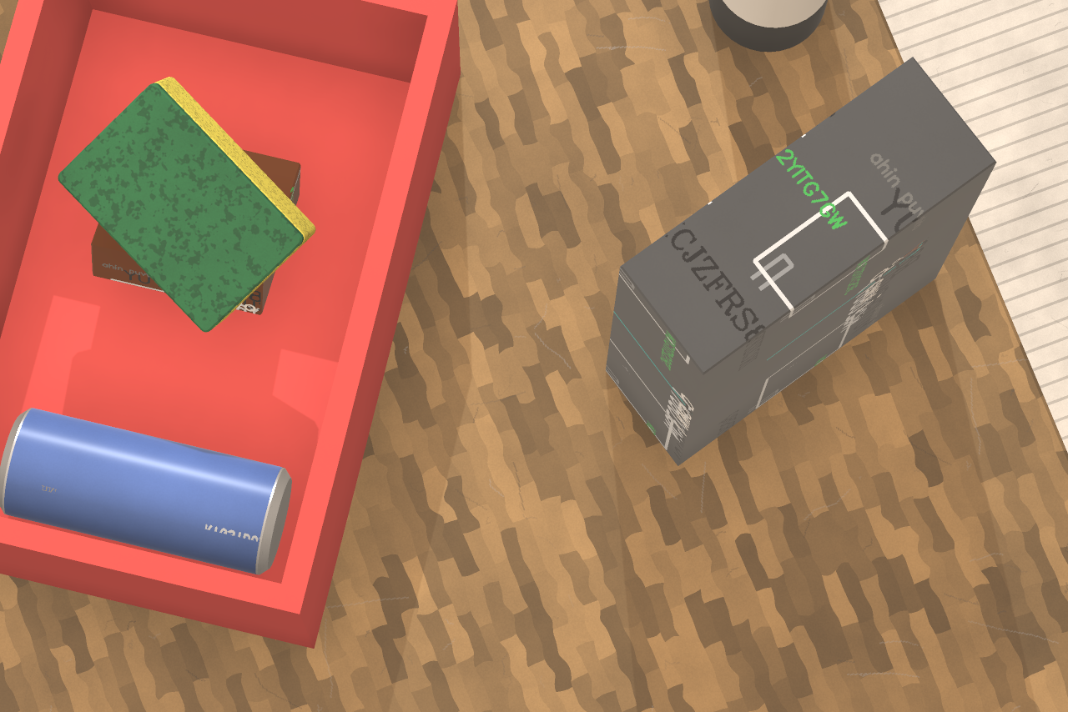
For this image, determine the depth of the spot at (506, 258). Answer in a sentence.
Measured from the camera, the spot at (506, 258) is 1.69 m away.
For this image, determine the depth of the can at (144, 490). Answer in a sentence.
Measured from the camera, the can at (144, 490) is 1.61 m away.
For this image, determine the depth of the box at (793, 260). Answer in a sentence.
Measured from the camera, the box at (793, 260) is 1.47 m away.
For this image, determine the depth of the sponge at (186, 203). Answer in a sentence.
Measured from the camera, the sponge at (186, 203) is 1.59 m away.
For this image, determine the depth of the spot at (166, 384). Answer in a sentence.
Measured from the camera, the spot at (166, 384) is 1.68 m away.
